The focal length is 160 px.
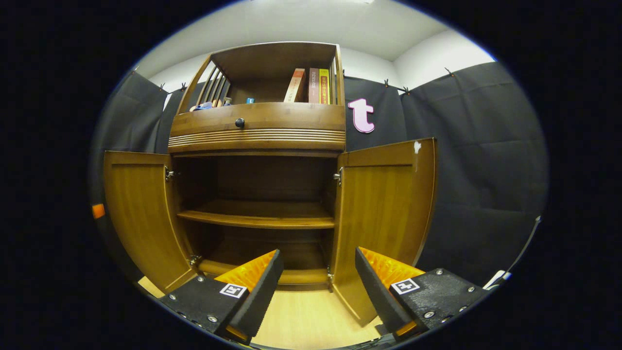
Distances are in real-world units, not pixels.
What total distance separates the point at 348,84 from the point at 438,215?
126.8 cm

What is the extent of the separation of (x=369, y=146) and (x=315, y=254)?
0.86 meters

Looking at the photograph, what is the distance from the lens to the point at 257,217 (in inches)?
20.05

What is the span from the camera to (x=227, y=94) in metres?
0.71

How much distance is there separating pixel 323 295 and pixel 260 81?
1.34 meters

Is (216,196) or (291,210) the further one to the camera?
(216,196)

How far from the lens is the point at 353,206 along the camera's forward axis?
0.37 metres

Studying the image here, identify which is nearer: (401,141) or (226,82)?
(226,82)

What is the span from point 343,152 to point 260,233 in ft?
2.52

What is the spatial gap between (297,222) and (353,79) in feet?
4.20

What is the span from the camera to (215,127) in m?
0.37

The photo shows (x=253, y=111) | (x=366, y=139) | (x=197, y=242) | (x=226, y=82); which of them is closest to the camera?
(x=253, y=111)

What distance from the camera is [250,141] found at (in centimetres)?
37.9

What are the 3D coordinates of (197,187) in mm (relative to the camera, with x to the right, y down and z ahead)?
(-528, 47, 570)

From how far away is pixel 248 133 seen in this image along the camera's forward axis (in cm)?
38.0

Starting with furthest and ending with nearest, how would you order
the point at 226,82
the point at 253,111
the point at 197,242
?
the point at 226,82, the point at 197,242, the point at 253,111

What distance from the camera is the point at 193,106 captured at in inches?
31.52

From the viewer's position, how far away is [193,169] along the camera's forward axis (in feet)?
1.74

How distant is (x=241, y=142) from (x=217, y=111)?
0.16 meters

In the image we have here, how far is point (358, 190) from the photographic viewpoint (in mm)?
342

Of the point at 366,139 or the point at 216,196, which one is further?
the point at 366,139

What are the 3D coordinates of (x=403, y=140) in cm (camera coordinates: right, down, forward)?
(71.4, -34.3, 103.4)

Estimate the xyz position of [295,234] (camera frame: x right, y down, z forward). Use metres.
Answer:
(-0.105, 0.384, 0.885)
